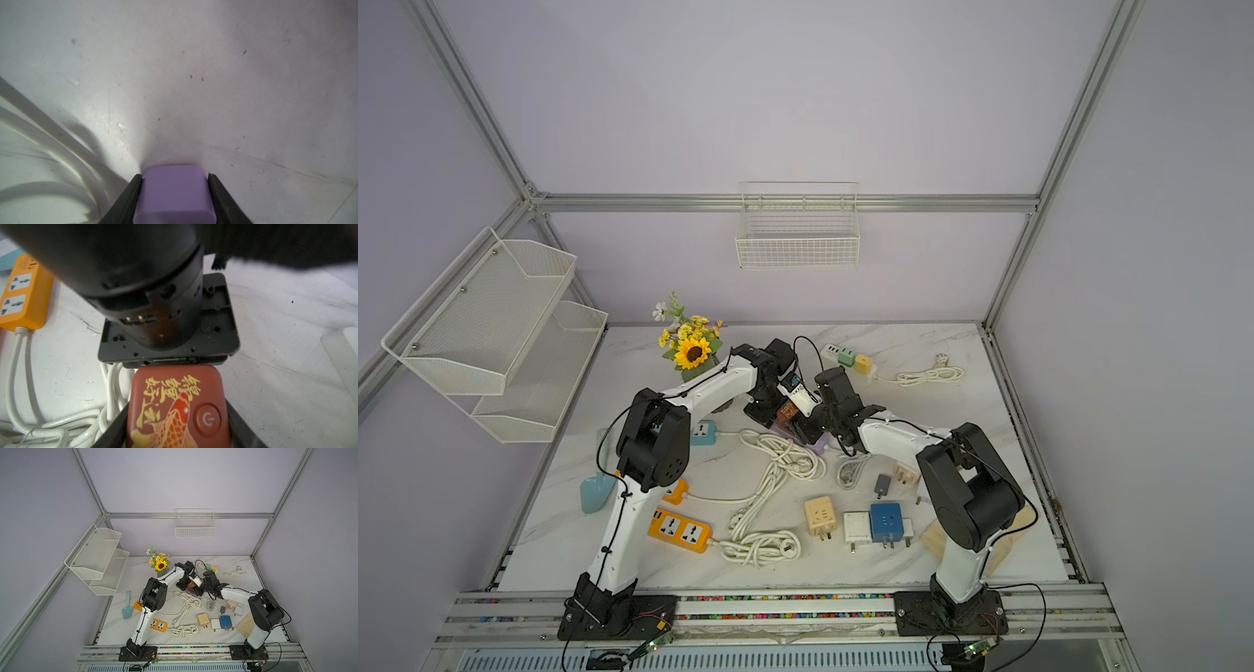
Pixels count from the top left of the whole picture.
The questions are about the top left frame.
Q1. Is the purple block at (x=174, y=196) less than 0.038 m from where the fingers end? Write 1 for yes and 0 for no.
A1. 1

